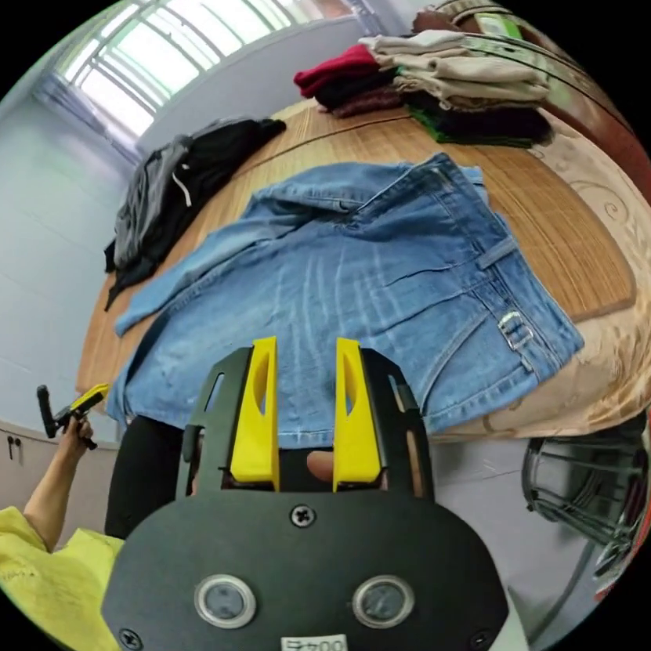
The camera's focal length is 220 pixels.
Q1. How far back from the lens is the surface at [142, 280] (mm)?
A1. 607 millimeters.

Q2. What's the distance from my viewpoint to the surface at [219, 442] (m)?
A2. 0.061 meters.

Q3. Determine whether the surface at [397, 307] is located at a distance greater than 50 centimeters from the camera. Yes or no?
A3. No.

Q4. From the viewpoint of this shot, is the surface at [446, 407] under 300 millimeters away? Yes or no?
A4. Yes.

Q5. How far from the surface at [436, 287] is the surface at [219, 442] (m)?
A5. 0.251 meters.

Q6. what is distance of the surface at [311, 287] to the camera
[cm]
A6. 29.6 centimeters.

